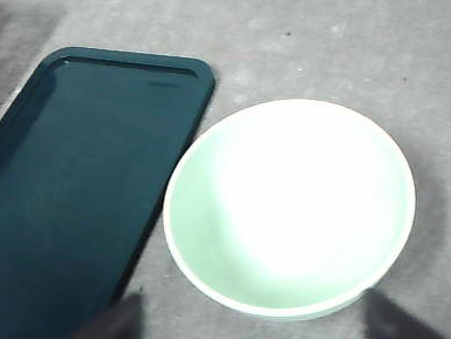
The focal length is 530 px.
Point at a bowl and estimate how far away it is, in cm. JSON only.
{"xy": [289, 205], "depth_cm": 34.9}
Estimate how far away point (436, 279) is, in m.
0.303
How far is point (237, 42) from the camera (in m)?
0.444
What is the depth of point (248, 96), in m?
0.408
